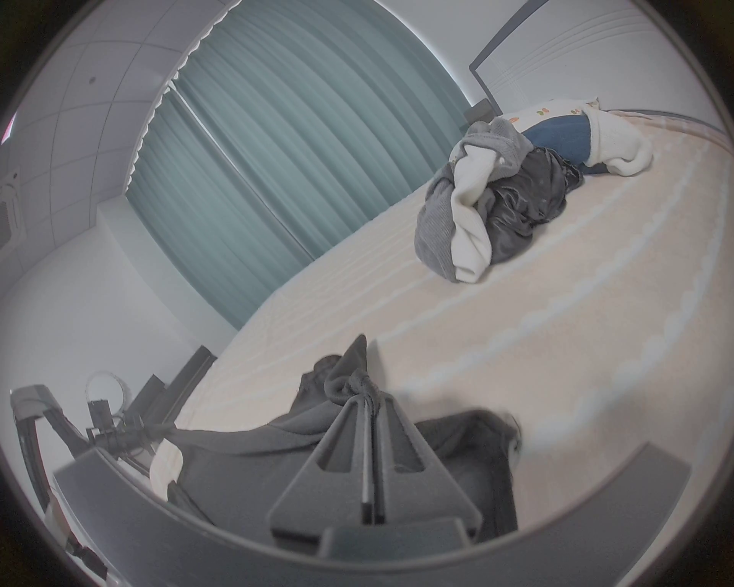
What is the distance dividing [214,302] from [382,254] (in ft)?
8.369

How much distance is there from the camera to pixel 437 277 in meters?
0.264

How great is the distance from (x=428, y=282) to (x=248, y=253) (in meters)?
1.942

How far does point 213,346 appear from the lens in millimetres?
2011

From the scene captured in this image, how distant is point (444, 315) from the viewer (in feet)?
0.664

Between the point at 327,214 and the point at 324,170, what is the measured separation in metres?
0.336

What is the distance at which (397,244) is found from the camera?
1.597 feet

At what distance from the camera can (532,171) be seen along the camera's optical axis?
189mm

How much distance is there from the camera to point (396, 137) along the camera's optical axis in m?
1.167

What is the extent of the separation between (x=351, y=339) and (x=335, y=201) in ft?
4.622

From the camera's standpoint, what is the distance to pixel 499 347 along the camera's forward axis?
136 mm

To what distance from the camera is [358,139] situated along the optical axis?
3.905ft

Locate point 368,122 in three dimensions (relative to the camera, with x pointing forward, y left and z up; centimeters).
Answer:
(112.2, -1.1, 120.0)

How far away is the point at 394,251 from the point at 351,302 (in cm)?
16.7

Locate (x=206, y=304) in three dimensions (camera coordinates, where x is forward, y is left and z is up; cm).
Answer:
(208.5, 202.8, -12.9)

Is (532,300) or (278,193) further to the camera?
(278,193)

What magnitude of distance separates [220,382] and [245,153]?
167.3 cm

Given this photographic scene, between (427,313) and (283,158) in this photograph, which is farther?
(283,158)

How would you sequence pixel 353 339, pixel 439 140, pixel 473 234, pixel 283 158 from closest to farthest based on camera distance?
pixel 473 234
pixel 353 339
pixel 439 140
pixel 283 158

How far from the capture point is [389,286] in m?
0.334

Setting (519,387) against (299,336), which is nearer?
(519,387)

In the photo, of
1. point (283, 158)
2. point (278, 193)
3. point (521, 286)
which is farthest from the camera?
point (278, 193)

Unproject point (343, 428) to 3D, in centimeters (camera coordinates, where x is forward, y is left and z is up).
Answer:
(6.4, 0.9, -4.9)
